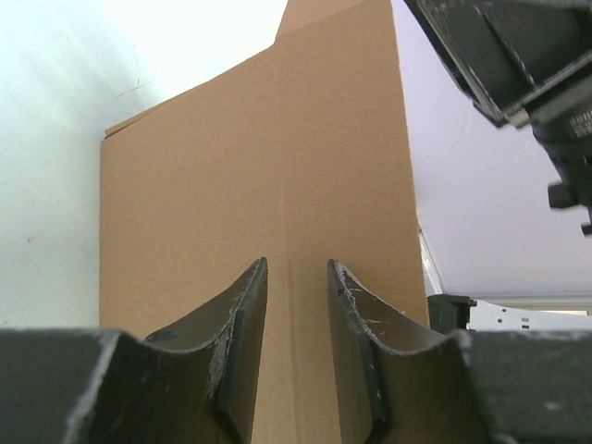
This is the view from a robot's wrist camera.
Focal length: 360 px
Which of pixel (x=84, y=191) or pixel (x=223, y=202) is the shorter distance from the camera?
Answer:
In the comparison between pixel (x=84, y=191) and pixel (x=223, y=202), the closer to the camera is pixel (x=223, y=202).
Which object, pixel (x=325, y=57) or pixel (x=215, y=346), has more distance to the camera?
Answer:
Between pixel (x=215, y=346) and pixel (x=325, y=57), the one that lies farther from the camera is pixel (x=325, y=57).
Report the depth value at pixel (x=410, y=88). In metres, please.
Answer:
From where the picture was taken, pixel (x=410, y=88) is about 0.650 meters away.
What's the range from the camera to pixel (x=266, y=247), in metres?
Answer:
The depth of pixel (x=266, y=247) is 0.188 meters.
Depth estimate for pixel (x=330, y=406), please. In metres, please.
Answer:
Measured from the camera, pixel (x=330, y=406) is 0.149 meters away.
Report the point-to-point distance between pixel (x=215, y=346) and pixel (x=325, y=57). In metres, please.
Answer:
The segment joining pixel (x=215, y=346) and pixel (x=325, y=57) has a length of 0.165 meters.
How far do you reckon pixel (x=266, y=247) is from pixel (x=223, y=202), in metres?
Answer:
The straight-line distance between pixel (x=266, y=247) and pixel (x=223, y=202) is 0.045 meters.
